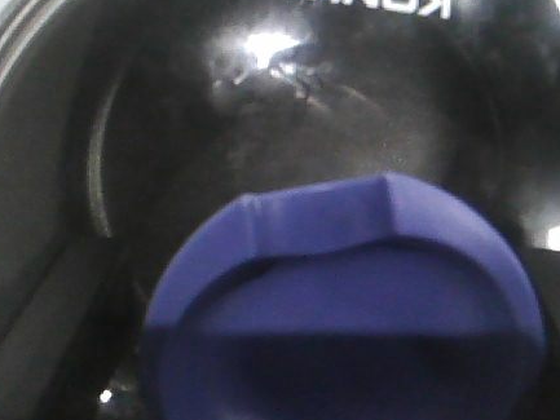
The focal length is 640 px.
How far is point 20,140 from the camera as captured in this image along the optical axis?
0.155 metres

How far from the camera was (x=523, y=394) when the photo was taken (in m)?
0.090

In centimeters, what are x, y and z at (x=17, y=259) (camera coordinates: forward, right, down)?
(16.2, -6.4, 1.2)

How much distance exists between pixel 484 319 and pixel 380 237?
1.9 cm

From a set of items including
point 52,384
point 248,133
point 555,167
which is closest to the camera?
point 52,384

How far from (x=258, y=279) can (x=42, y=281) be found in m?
0.036

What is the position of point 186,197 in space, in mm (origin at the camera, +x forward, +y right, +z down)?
(207, -30, -4)

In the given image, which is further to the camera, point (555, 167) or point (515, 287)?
point (555, 167)

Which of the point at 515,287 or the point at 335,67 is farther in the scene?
the point at 335,67

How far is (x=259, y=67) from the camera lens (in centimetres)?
18.2

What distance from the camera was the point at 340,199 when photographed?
0.086 metres

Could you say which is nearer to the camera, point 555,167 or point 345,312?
point 345,312

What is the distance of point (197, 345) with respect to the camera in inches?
3.55

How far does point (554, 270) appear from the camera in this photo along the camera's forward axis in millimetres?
102

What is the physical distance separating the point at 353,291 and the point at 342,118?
11.1cm

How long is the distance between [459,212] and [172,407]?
0.047 meters

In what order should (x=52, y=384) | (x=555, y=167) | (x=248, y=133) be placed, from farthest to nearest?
1. (x=248, y=133)
2. (x=555, y=167)
3. (x=52, y=384)

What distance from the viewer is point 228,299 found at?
89 mm

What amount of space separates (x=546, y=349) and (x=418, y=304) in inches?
0.79

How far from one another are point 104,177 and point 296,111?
0.205ft

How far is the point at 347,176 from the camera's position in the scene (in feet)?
0.657

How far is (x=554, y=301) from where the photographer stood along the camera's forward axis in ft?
0.313

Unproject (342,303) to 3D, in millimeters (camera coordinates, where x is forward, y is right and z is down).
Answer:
(89, 9, 13)
